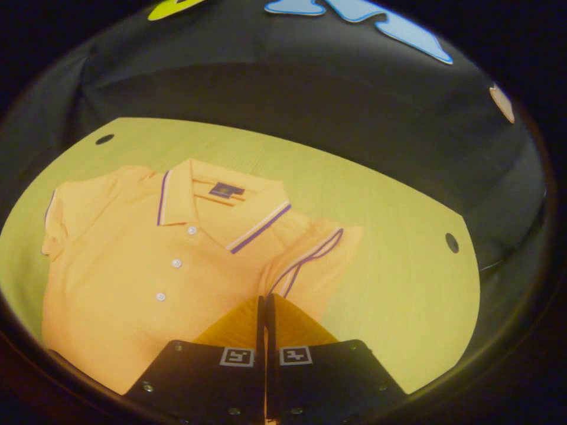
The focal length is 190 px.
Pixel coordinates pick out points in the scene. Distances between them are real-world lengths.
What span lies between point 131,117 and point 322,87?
55.9 cm

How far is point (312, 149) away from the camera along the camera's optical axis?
386mm

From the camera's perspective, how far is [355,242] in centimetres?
23.5

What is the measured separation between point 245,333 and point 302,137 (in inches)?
15.66

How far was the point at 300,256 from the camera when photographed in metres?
0.199

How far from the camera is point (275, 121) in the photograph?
1.176ft

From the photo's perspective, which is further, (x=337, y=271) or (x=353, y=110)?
(x=353, y=110)

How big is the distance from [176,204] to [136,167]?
125 millimetres

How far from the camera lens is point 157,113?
362 mm

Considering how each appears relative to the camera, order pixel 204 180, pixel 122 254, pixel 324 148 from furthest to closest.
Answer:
pixel 324 148 → pixel 204 180 → pixel 122 254

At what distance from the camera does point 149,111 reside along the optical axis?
1.167 feet

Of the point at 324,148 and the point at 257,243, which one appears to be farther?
the point at 324,148

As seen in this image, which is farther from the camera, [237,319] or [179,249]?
[179,249]

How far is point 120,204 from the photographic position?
181 mm

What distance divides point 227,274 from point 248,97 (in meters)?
0.365

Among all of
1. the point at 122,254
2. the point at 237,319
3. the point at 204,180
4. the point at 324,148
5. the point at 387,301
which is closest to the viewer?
the point at 237,319

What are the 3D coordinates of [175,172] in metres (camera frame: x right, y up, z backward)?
(-0.153, 0.066, -0.234)

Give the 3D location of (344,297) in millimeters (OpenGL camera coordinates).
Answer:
(69, -106, -183)

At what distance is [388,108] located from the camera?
0.266 meters

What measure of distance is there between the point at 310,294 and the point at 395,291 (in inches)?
5.00

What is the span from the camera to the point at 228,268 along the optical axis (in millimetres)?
175

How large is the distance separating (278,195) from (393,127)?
0.284 m

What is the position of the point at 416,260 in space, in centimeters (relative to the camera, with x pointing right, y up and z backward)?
(21.8, -8.5, -24.2)
